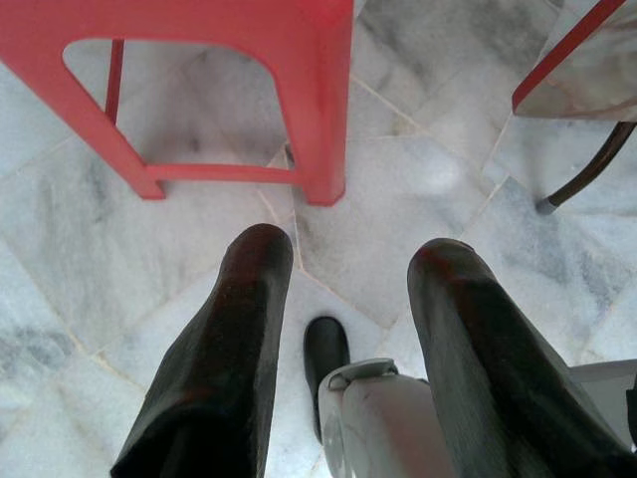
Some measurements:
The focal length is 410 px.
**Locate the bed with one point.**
Bed not visible

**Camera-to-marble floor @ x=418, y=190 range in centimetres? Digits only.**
67.4

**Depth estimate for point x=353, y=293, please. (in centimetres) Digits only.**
64.7

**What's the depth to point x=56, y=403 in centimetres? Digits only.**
61.6

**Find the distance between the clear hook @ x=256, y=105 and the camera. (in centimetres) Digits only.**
No clear hook in this image

